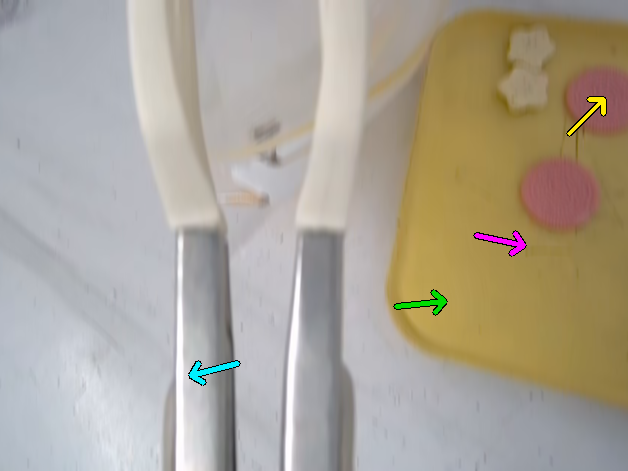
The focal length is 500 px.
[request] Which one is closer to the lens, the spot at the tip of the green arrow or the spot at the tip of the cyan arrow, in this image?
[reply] The spot at the tip of the cyan arrow
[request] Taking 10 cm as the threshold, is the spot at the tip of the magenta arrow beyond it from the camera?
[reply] Yes
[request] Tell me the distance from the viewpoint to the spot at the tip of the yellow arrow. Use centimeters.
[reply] 33.6 cm
